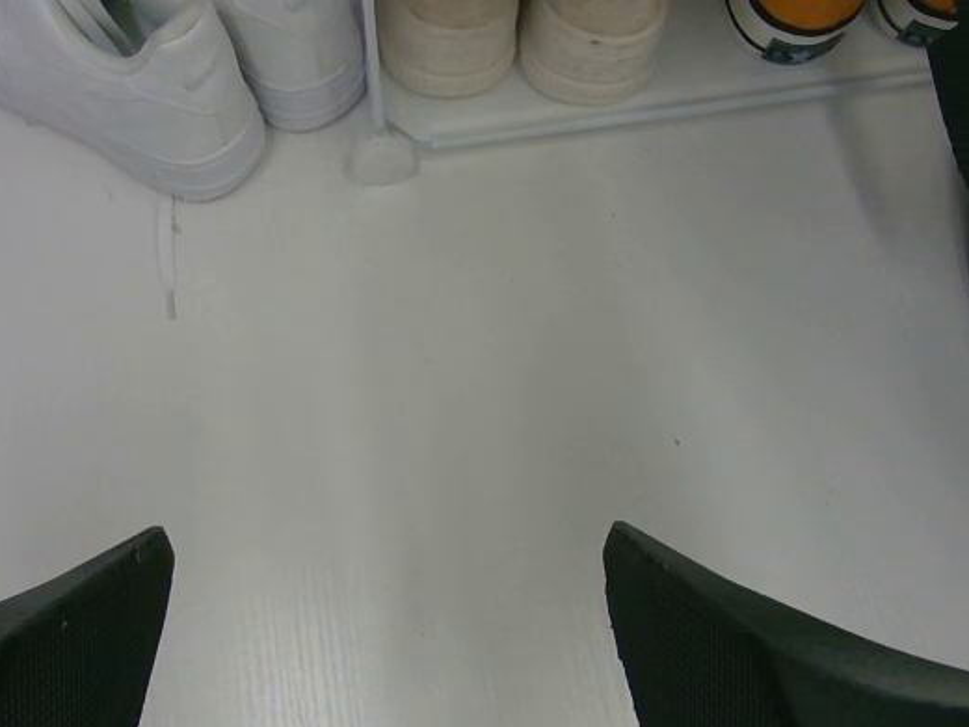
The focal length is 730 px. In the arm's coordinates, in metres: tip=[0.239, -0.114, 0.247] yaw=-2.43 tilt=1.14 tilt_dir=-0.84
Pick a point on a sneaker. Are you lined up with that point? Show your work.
Sneaker: pixel (588, 51)
Going straight down, the gripper lands at: (402, 602)
Offset right in the image ≈ 0.102 m
Offset up in the image ≈ 0.287 m
Image right, in the arm's axes = (cos(yaw), sin(yaw)) = (cos(-2.43), sin(-2.43)) = (-0.757, -0.653)
Image up, in the arm's axes = (-sin(yaw), cos(yaw)) = (0.653, -0.757)
Move = offset right · image right + offset up · image up = 0.102 · (-0.757, -0.653) + 0.287 · (0.653, -0.757) = (0.110, -0.284) m
Target = tip + move = (0.239, -0.114) + (0.110, -0.284) = (0.349, -0.398) m
Length of the move = √(0.110² + (-0.284)²) = 0.305 m
Lined up (within 0.02 m)? 0.305 ≥ 0.02, so no
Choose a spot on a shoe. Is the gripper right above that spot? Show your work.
Shoe: pixel (170, 112)
Going straight down, the gripper lands at: (402, 602)
Offset right in the image ≈ -0.116 m
Offset up in the image ≈ 0.240 m
Image right, in the arm's axes = (cos(yaw), sin(yaw)) = (cos(-2.43), sin(-2.43)) = (-0.757, -0.653)
Image up, in the arm's axes = (-sin(yaw), cos(yaw)) = (0.653, -0.757)
Move = offset right · image right + offset up · image up = -0.116 · (-0.757, -0.653) + 0.240 · (0.653, -0.757) = (0.245, -0.106) m
Target = tip + move = (0.239, -0.114) + (0.245, -0.106) = (0.484, -0.220) m
Length of the move = √(0.245² + (-0.106)²) = 0.267 m
Lined up (within 0.02 m)? 0.267 ≥ 0.02, so no
